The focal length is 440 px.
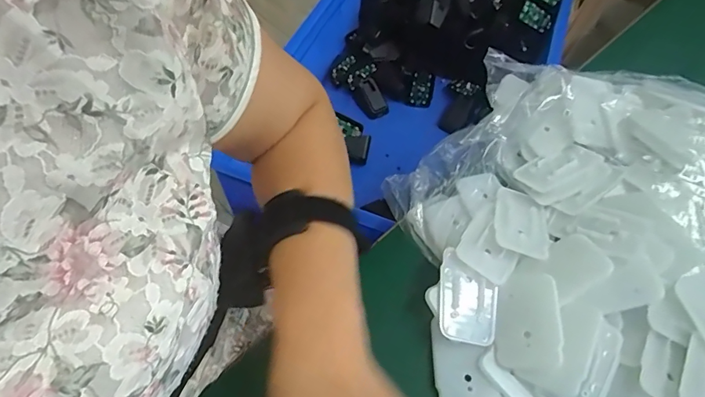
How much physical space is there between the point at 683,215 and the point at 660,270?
48 mm

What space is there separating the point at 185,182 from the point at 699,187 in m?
0.368

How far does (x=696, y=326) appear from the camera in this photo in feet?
1.019

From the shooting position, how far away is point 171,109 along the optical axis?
0.179 metres

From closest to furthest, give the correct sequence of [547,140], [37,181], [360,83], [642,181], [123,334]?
[37,181], [123,334], [642,181], [547,140], [360,83]

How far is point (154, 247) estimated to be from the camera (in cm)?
19.3

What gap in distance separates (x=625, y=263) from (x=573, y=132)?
0.397 feet

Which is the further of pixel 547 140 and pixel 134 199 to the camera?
pixel 547 140

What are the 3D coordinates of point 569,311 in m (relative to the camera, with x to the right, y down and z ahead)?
(0.154, 0.080, 0.315)

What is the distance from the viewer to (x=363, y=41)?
0.831m

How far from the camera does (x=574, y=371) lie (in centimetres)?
29.5

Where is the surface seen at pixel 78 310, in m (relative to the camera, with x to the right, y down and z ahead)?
(-0.110, 0.045, 0.178)

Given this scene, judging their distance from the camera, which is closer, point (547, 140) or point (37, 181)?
point (37, 181)

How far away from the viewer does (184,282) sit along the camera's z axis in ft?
0.639

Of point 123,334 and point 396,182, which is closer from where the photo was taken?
point 123,334

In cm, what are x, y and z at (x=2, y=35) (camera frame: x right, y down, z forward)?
(-11.1, -5.2, 14.2)

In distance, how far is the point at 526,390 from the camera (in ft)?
1.008

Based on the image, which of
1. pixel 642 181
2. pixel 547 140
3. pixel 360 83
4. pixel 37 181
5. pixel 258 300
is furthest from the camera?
pixel 360 83

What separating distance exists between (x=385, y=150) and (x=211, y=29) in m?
0.560

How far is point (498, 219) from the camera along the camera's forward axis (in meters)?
0.362

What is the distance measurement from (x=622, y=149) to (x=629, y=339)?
0.529ft

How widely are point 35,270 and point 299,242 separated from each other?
145 mm

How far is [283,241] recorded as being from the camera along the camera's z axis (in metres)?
0.280
